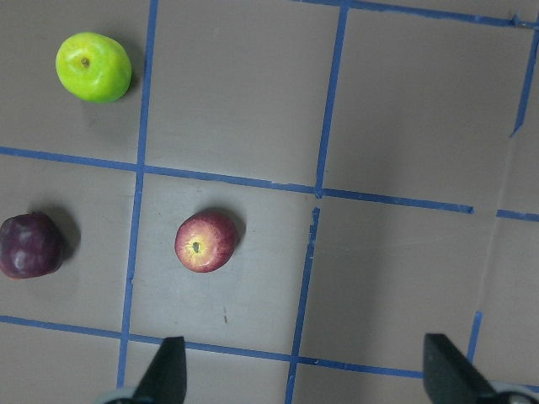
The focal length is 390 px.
The TCP must translate sideways to align with the green apple @ column 93, row 66, by 0.216 m to the left.
The maroon apple @ column 29, row 246 lies at roughly 0.475 m from the camera.
Measured from the fingertips, the red apple @ column 205, row 242 is 0.323 m away.
The side of the gripper that the maroon apple @ column 29, row 246 is on is the left.
The approach-axis offset between the TCP and the green apple @ column 93, row 66 is 0.302 m.
